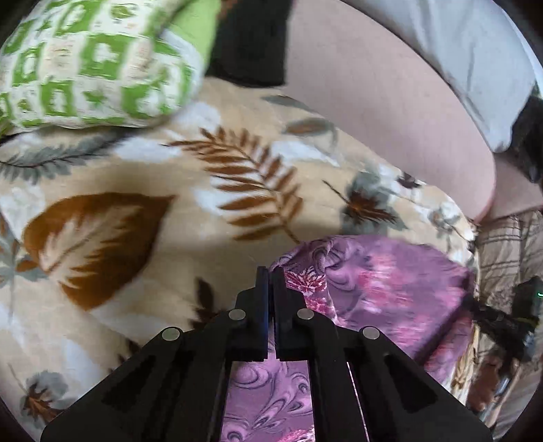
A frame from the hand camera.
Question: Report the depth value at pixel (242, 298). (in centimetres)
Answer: I'd say 8.9 centimetres.

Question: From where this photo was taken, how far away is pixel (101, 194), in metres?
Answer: Maybe 0.136 metres.

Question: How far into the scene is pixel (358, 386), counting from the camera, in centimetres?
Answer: It's roughly 5.0 centimetres from the lens.

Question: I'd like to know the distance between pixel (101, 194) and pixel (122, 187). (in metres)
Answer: It's about 0.020 metres.

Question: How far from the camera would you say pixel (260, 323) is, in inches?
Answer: I'd estimate 2.9 inches.

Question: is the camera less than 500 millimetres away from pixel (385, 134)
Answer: yes

